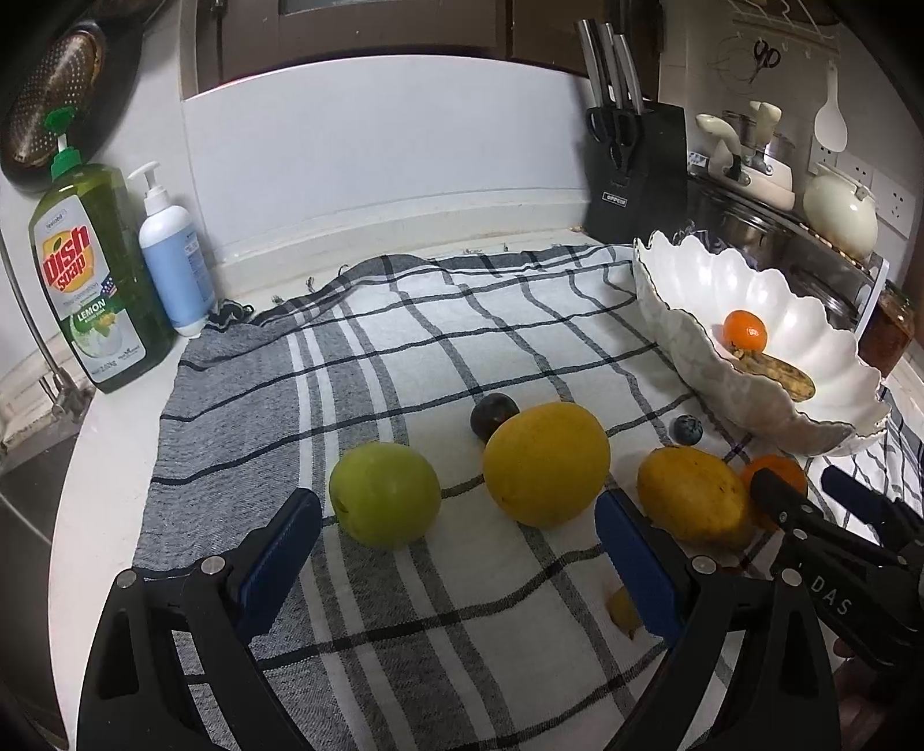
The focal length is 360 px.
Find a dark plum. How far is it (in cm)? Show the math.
Pixel: (491, 413)
Edges: (472, 431), (509, 396)
Apparent size = √((509 - 472)² + (431 - 396)²) = 51 px
Actual size ≈ 2.8 cm
Distance from the camera = focal length · actual size / apparent size = 360 · 2.8 / 51 = 19.8 cm
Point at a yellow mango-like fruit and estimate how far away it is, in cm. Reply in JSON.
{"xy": [693, 497], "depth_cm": 13.3}
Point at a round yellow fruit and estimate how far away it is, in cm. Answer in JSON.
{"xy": [546, 463], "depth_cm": 13.6}
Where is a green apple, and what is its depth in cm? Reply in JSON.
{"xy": [384, 494], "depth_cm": 13.2}
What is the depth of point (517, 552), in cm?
15.2
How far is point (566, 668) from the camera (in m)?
0.110
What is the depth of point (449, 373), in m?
0.243
